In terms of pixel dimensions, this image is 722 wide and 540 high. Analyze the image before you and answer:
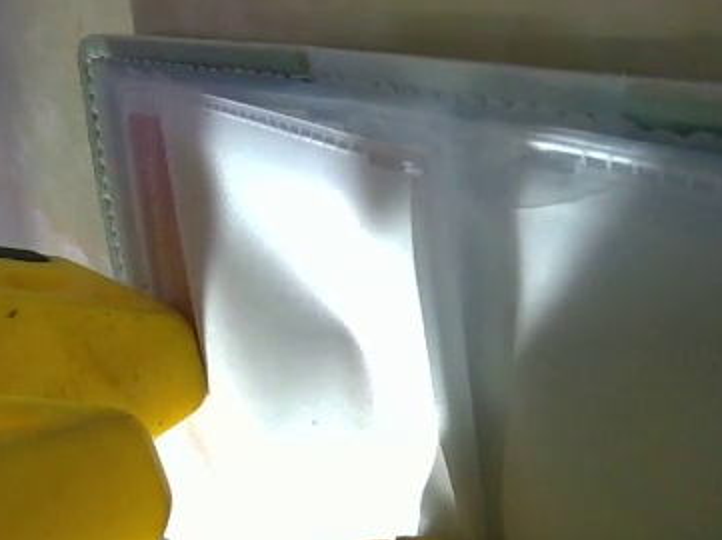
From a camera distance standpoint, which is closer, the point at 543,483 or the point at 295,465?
the point at 543,483

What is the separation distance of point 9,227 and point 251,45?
0.497 ft

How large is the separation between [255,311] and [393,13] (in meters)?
0.054

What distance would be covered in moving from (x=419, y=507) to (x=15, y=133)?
0.148m

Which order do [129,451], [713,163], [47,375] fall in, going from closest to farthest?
[713,163] < [129,451] < [47,375]

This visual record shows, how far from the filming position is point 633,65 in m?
0.061

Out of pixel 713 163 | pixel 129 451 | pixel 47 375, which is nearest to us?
pixel 713 163

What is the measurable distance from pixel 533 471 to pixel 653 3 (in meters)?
0.051

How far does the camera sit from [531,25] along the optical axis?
0.223ft

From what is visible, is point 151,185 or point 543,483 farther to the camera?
point 151,185

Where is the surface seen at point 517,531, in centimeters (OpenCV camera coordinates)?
(1.8, 3.1, 9.1)

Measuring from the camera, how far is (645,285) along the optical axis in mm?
70

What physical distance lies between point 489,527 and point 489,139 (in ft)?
0.155

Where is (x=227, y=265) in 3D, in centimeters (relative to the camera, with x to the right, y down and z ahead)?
(-2.1, -0.1, 12.1)

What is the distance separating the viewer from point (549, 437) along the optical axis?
84 millimetres

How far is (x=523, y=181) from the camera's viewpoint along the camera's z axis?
78 millimetres

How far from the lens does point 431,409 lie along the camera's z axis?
3.87 inches

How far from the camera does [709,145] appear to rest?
0.063 m

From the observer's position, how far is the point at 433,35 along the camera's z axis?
0.253ft

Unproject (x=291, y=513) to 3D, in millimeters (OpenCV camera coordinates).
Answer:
(-11, 40, 127)

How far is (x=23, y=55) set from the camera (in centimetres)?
17.6
